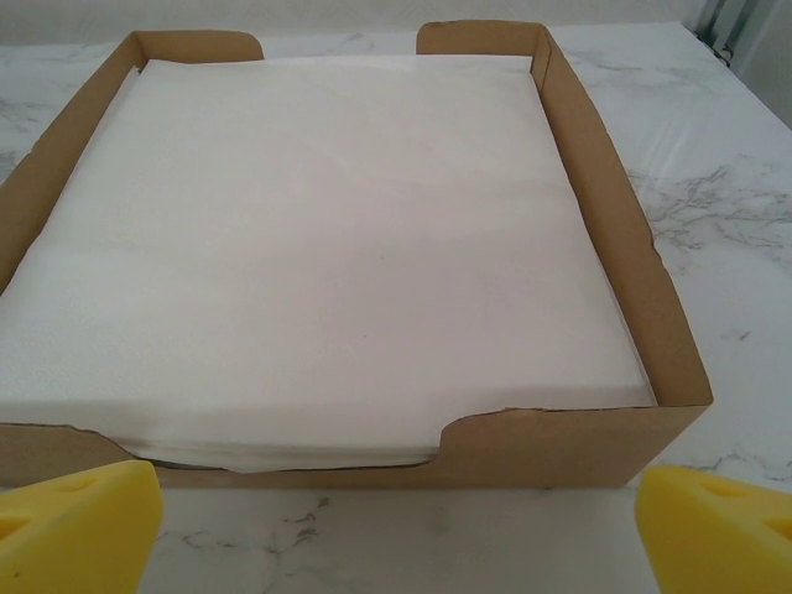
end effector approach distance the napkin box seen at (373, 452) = 32 millimeters.
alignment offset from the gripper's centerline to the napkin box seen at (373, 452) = Left: 7 millimeters / down: 22 millimeters.
